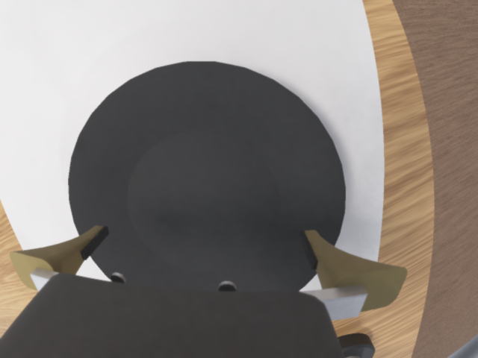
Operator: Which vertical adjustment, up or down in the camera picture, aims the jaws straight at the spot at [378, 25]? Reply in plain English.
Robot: Up, toward the spot at [378, 25].
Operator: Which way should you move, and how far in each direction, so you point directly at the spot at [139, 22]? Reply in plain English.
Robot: Move the gripper 44 millimeters to the left and 120 millimeters up.
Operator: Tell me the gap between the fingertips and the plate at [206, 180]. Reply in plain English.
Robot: Looks like 46 millimeters.
